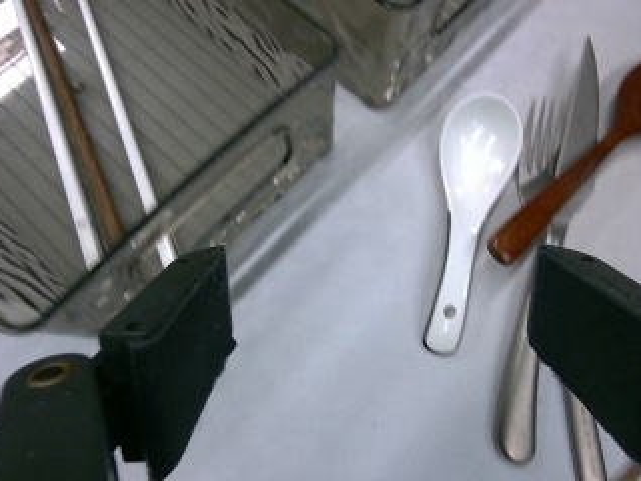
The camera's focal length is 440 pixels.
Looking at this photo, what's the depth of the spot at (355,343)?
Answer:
Estimated at 21 centimeters.
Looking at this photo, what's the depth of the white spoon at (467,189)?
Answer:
Estimated at 22 centimeters.
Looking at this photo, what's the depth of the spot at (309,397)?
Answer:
Estimated at 20 centimeters.
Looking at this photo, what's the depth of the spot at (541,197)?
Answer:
Estimated at 21 centimeters.
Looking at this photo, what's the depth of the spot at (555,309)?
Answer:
Estimated at 8 centimeters.
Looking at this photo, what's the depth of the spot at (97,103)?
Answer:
Estimated at 25 centimeters.
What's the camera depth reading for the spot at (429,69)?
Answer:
26 centimeters.
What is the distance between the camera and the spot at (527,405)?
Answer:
Maybe 20 centimeters.
